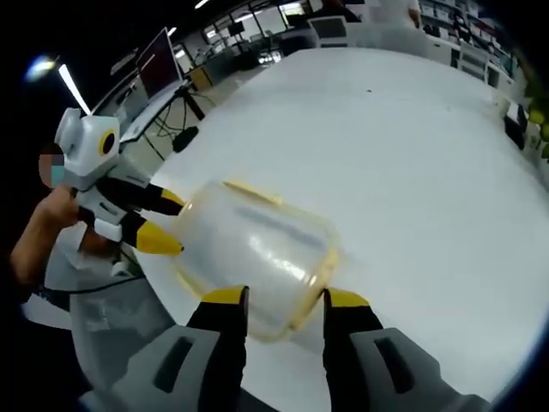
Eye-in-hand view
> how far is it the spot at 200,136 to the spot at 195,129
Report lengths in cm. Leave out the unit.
4.2
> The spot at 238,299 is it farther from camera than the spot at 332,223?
no
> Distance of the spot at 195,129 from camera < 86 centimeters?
yes
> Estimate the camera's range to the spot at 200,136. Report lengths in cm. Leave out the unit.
45.0
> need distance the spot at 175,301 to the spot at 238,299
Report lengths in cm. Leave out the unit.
21.6
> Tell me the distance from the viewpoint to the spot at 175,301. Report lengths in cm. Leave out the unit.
21.7
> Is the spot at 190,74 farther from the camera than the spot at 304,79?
yes
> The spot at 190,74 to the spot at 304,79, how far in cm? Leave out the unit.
465.9
